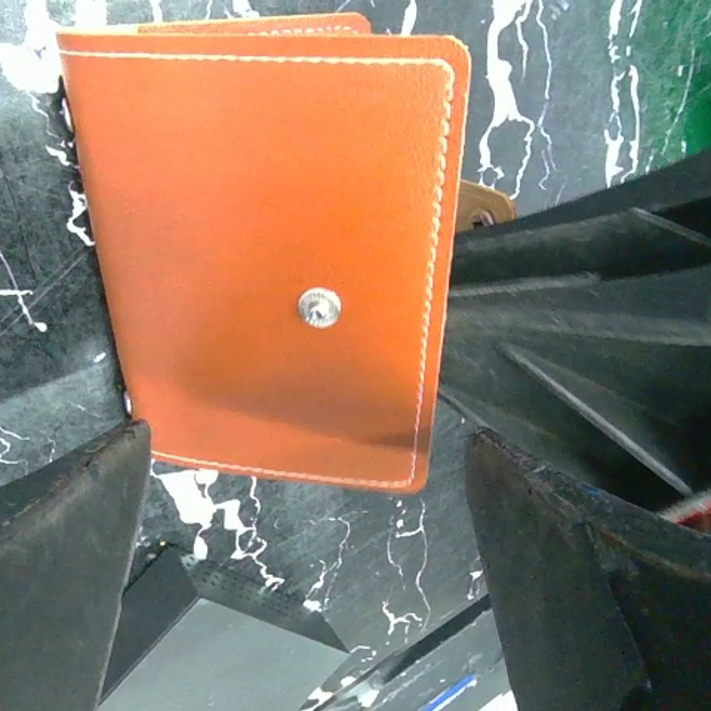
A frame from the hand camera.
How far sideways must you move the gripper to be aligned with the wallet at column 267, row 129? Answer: The left/right gap between the gripper fingers and the wallet measures 0.6 cm to the left.
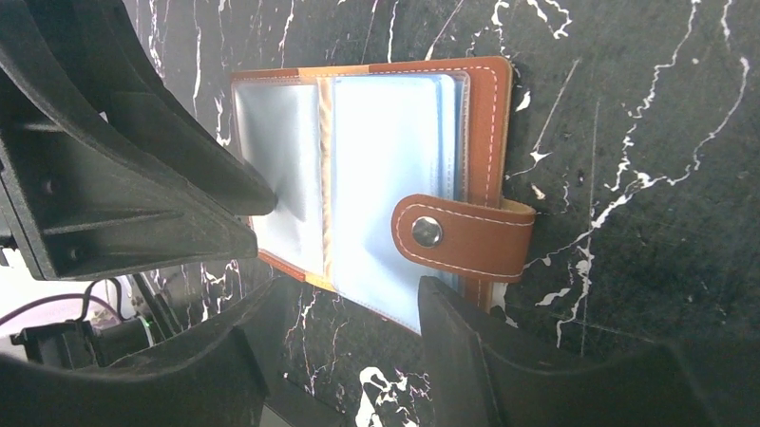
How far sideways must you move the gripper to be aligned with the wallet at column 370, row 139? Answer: The left/right gap between the gripper fingers and the wallet measures 1.3 cm to the right.
